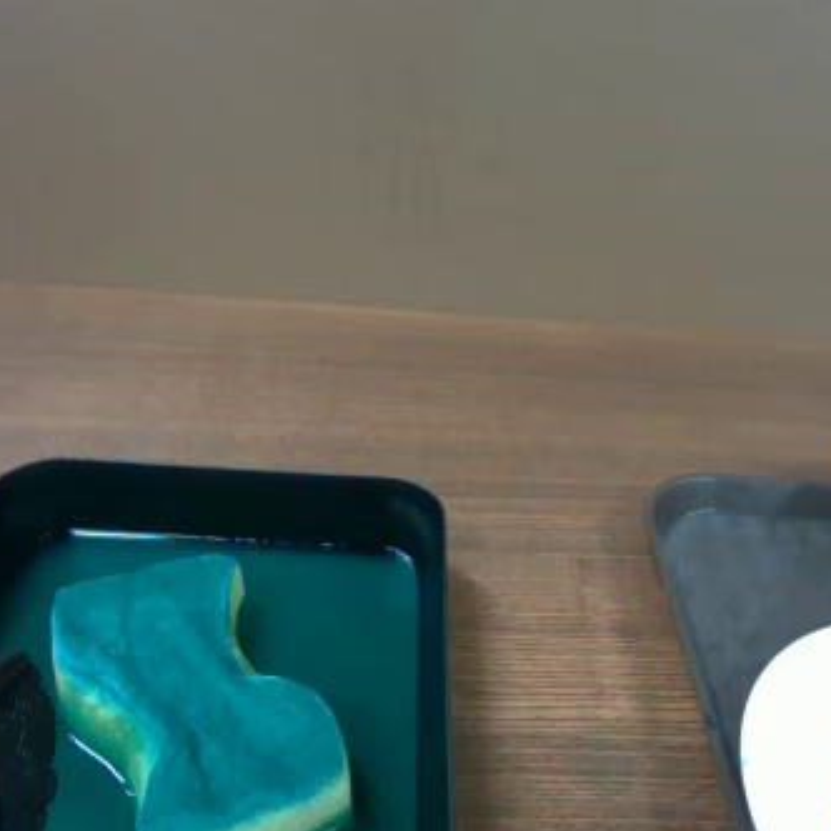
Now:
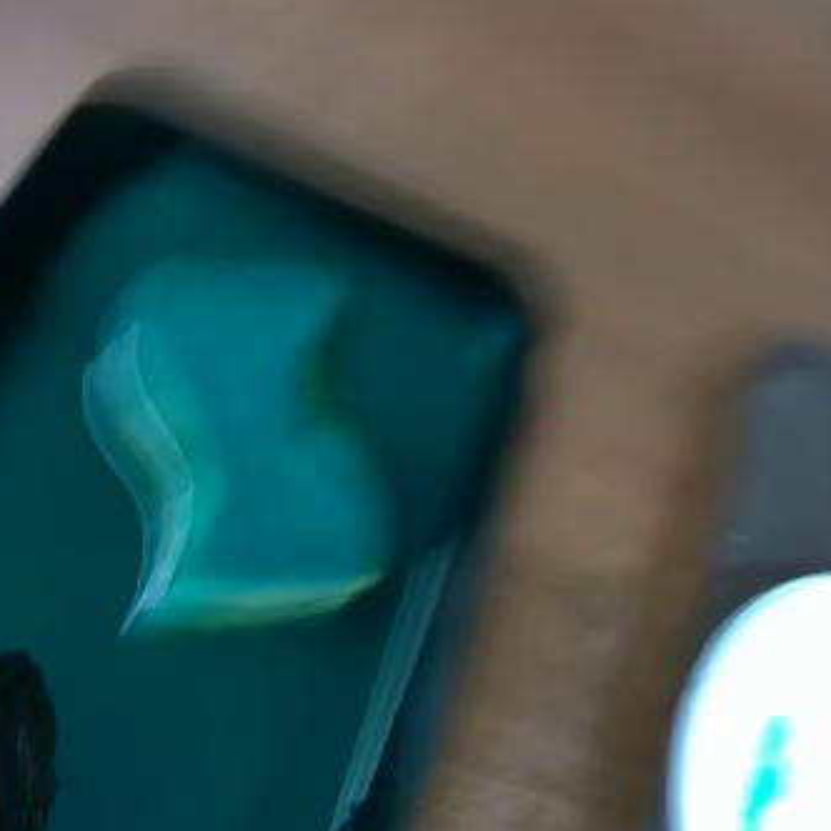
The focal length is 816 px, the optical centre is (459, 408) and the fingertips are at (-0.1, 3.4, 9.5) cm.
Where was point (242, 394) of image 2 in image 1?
[169, 656]
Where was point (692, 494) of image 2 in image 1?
[650, 639]
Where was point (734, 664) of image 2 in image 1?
[761, 727]
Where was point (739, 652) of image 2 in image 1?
[760, 714]
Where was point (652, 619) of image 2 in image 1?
[669, 753]
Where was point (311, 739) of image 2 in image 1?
out of view
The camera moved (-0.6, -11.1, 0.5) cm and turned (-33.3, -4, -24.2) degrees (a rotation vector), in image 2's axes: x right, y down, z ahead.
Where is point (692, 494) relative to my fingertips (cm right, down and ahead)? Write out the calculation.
Match in image 1: (650, 639)
Lens distortion: small
Without the rotation = (650, 639) rotated by (33.3, 4, 24.2) degrees = (696, 237)
Disparity in y = 237 - 494 = -257 px
Pixels from centre = 237 - 408 = -171 px
Depth = (focal length * move down - pixels from centre * move ahead) / disparity = (816 * (-11.1) - (-171) * 0.5) / (-257) = (-9057.6 - (-85.5)) / (-257) = -8972.1 / (-257) = 34.9 cm
Right of the camera = (x - centre x) * depth / focal length = (692 - 459) * 34.9 / 816 = 10.0 cm
Down from the camera = (y - centre y) * depth / focal length = (494 - 408) * 34.9 / 816 = 3.7 cm
From the fingertips = (right, down, depth) - fingertips = (10.0, 3.7, 34.9) - (-0.1, 3.4, 9.5) = (10.1, 0.3, 25.4) cm
Would closing now pinch that exact spot? no
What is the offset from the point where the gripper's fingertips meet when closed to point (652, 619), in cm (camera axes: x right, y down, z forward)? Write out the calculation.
Match in image 1: (669, 753)
Lens distortion: small
Without the rotation = (669, 753) rotated by (33.3, 4, 24.2) degrees = (656, 336)
Disparity in y = 336 - 619 = -283 px
Pixels from centre = 336 - 408 = -72 px
Depth = (focal length * move down - pixels from centre * move ahead) / disparity = (816 * (-11.1) - (-72) * 0.5) / (-283) = (-9057.6 - (-36)) / (-283) = -9021.6 / (-283) = 31.9 cm
Right of the camera = (x - centre x) * depth / focal length = (652 - 459) * 31.9 / 816 = 7.5 cm
Down from the camera = (y - centre y) * depth / focal length = (619 - 408) * 31.9 / 816 = 8.2 cm
From the fingertips = (right, down, depth) - fingertips = (7.5, 8.2, 31.9) - (-0.1, 3.4, 9.5) = (7.6, 4.8, 22.4) cm
Would closing now pinch that exact spot? no
